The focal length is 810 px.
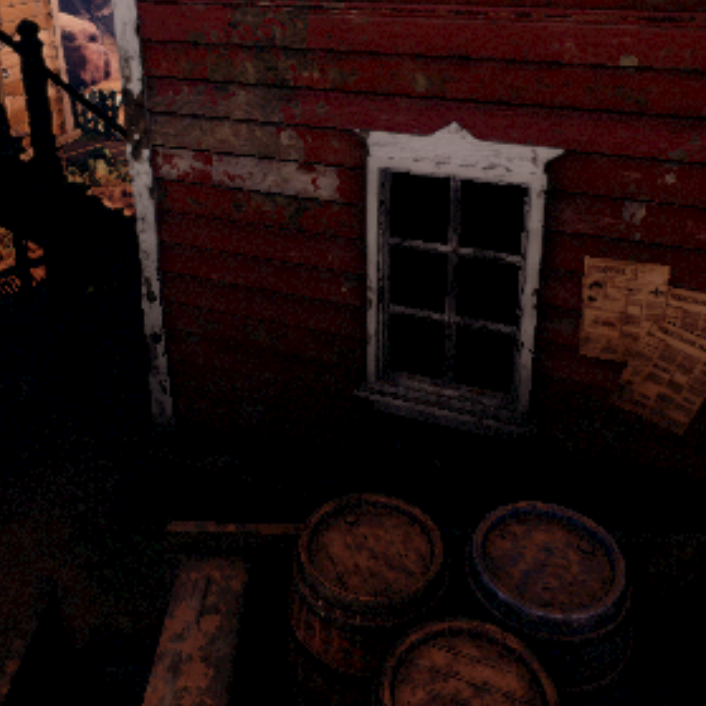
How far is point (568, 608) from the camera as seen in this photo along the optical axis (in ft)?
11.1

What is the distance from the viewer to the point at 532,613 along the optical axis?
11.1 feet

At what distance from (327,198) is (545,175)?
1213 mm

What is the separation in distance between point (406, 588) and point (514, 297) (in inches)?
90.1

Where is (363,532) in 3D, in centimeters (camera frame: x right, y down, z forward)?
(3, 71, 374)

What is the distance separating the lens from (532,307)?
4358 mm

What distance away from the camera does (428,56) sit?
388 centimetres

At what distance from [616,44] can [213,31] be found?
2.12 meters

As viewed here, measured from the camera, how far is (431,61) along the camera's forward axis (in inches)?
153

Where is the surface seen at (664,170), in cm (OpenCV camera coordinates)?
(146, -88, 380)

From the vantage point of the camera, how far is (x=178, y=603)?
13.1 feet

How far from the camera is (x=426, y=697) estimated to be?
311cm

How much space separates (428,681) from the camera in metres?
3.16

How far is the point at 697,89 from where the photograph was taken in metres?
3.56

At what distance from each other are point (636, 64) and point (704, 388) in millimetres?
1675

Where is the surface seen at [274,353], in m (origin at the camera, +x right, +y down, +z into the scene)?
(-0.50, -0.05, 5.20)

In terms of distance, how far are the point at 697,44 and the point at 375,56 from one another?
151 centimetres
